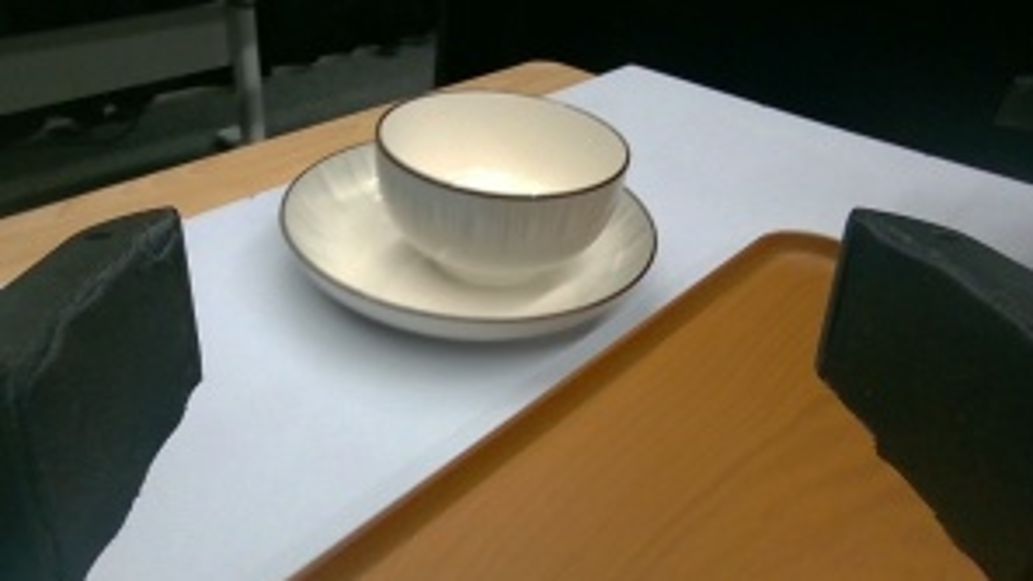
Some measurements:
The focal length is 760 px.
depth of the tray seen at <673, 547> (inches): 9.7
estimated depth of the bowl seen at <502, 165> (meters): 0.394
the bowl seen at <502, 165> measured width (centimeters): 10.2
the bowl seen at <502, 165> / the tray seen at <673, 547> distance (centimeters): 21.5
